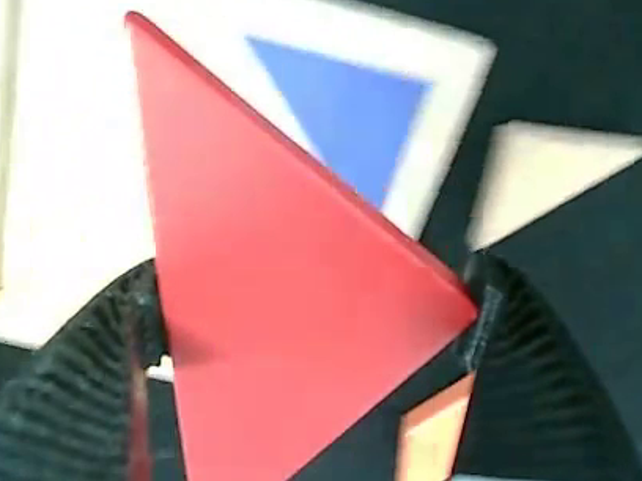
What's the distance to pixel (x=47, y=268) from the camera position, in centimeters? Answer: 20.4 cm
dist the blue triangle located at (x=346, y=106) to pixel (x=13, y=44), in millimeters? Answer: 83 mm
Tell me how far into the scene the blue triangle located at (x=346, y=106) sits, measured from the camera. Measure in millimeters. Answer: 177 mm
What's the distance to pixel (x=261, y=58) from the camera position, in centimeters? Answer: 17.1 cm
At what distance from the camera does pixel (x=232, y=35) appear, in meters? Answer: 0.168 m
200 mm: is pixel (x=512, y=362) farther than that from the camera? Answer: no
